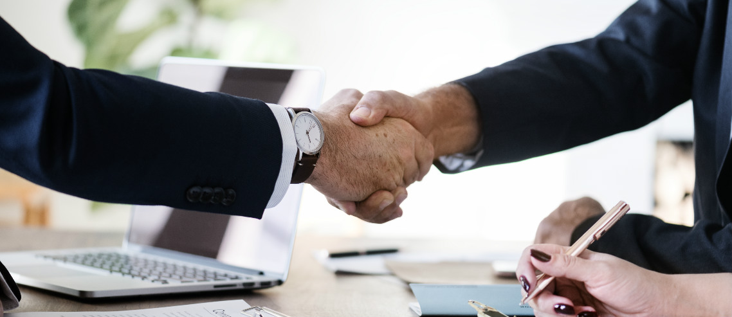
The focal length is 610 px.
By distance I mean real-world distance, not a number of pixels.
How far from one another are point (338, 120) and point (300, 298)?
11.0 inches

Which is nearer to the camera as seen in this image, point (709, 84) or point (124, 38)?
point (709, 84)

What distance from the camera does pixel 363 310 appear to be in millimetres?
773

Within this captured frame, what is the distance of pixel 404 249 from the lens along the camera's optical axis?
1408 millimetres

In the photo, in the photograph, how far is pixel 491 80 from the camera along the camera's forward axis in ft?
3.67

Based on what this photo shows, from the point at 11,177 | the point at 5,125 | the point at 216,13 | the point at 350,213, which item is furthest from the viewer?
the point at 216,13

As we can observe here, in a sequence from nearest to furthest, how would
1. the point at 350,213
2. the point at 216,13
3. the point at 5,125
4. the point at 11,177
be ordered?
1. the point at 5,125
2. the point at 350,213
3. the point at 11,177
4. the point at 216,13

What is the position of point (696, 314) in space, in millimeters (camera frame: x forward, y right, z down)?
(625, 337, 159)

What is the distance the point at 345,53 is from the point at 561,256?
3763 mm

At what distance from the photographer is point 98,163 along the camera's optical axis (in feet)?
2.04

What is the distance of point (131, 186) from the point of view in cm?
66

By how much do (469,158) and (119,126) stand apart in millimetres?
720

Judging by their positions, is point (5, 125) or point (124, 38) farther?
point (124, 38)

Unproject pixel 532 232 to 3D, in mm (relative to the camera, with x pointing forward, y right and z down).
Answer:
(4441, 1211, 536)

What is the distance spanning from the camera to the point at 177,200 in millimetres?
700

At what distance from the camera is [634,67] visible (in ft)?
3.79

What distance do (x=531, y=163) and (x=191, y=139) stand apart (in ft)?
12.9

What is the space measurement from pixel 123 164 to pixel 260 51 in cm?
351

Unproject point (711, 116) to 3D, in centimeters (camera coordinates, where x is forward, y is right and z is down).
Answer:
(101, 57, -7)

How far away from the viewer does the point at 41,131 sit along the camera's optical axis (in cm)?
56

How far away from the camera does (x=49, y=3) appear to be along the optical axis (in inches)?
157

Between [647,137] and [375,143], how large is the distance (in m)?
3.87

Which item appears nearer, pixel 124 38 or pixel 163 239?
pixel 163 239
